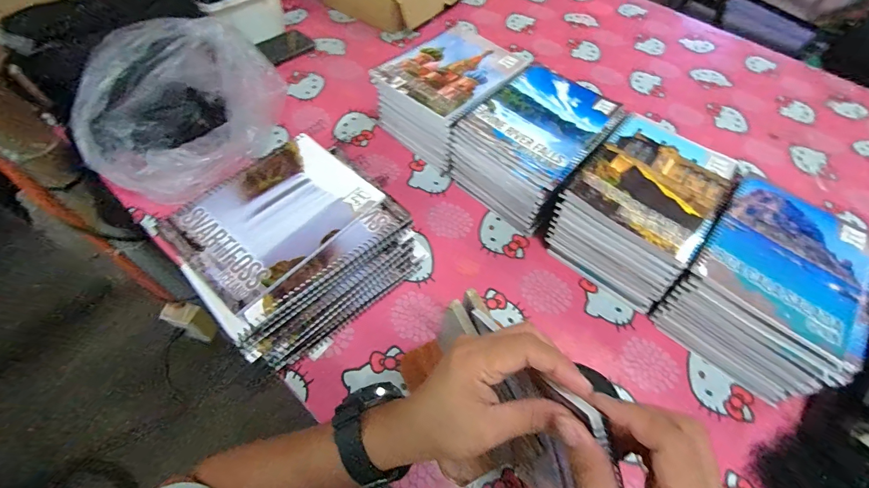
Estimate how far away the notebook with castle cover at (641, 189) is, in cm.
46.5
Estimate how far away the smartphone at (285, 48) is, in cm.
74.5
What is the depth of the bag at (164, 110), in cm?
55.3
